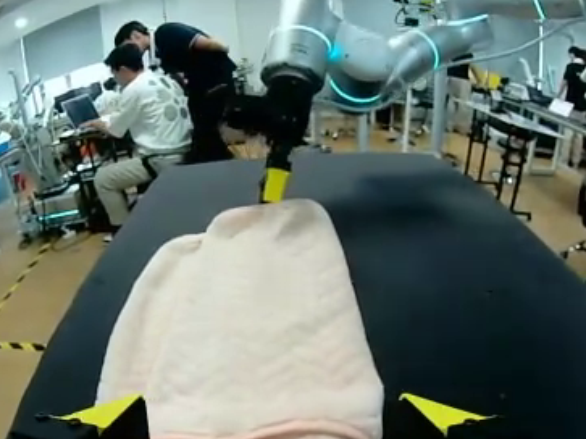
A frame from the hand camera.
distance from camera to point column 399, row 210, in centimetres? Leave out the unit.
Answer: 53.3
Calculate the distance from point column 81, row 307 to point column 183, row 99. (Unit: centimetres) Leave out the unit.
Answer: 168.6
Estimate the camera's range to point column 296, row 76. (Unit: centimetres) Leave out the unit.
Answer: 44.9
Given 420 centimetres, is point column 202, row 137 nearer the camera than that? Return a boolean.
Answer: true
